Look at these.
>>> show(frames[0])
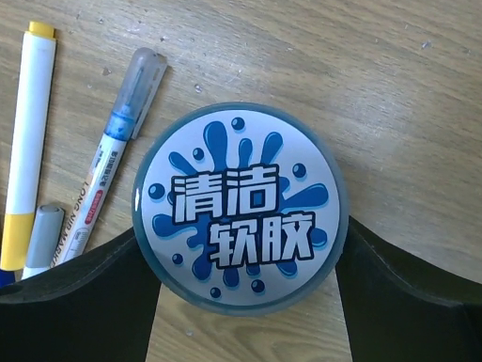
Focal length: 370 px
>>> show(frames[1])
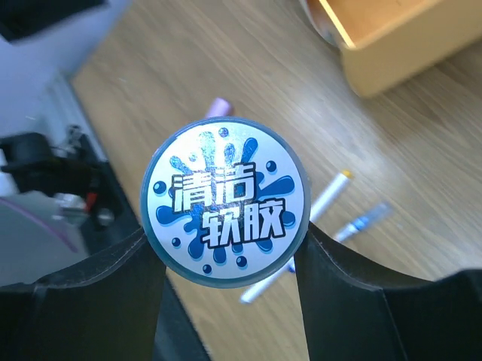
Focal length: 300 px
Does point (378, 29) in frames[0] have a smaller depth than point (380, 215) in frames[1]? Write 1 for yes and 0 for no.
1
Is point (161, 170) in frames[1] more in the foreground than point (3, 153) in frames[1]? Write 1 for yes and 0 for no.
1
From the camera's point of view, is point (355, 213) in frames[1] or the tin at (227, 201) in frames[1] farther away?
Point (355, 213) in frames[1].
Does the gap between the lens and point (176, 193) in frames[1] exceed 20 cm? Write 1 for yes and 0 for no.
0
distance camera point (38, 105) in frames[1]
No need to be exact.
68 cm.
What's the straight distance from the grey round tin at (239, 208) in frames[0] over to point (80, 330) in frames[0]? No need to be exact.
5 cm.
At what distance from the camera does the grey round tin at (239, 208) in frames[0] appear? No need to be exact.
10 cm.
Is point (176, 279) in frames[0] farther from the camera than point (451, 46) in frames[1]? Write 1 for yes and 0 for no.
0
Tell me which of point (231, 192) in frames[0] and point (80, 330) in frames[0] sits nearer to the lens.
Point (80, 330) in frames[0].
